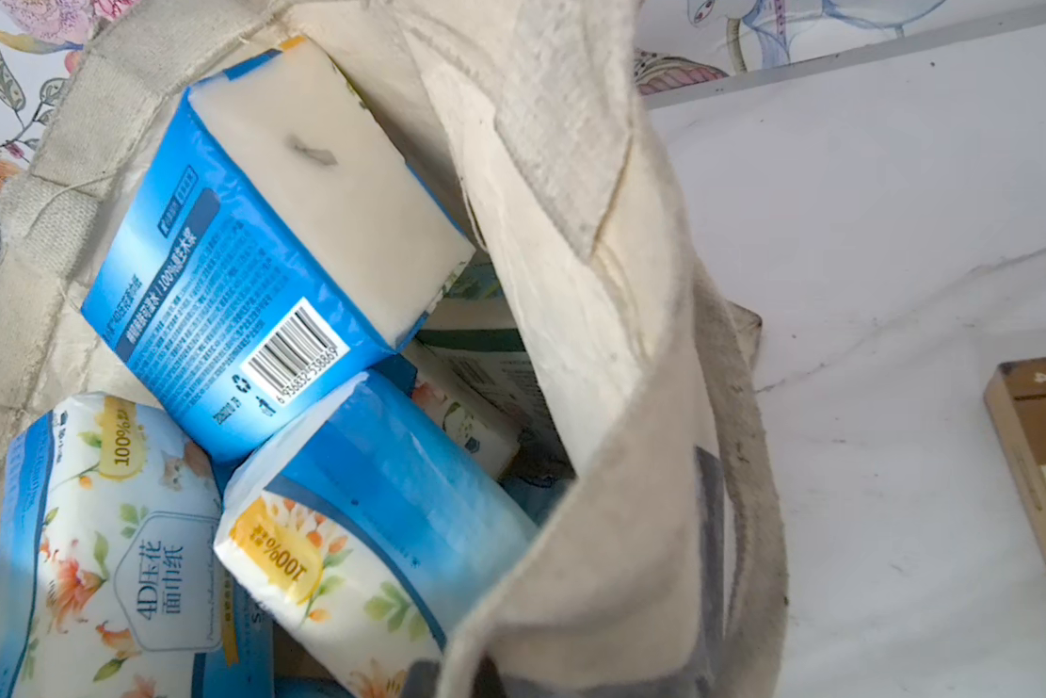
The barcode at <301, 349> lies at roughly 186 mm from the camera.
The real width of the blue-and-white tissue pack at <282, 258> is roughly 84 mm.
